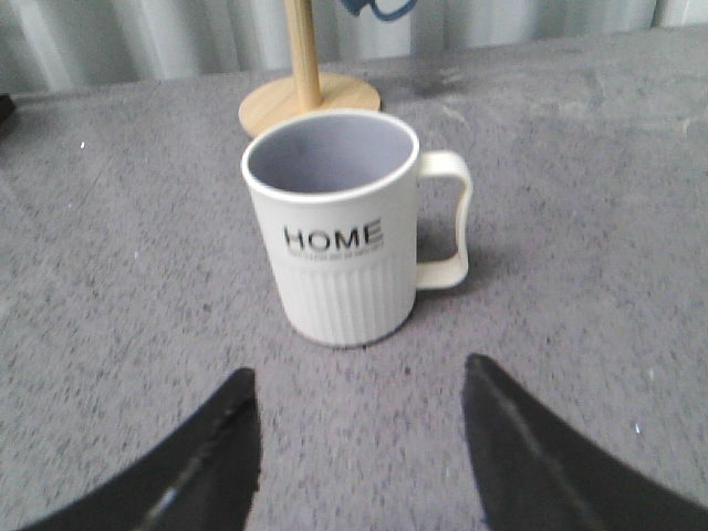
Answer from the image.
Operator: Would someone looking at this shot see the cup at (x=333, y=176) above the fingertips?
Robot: Yep
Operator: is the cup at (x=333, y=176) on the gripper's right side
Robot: Nope
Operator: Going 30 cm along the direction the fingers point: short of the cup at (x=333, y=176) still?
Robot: Nope
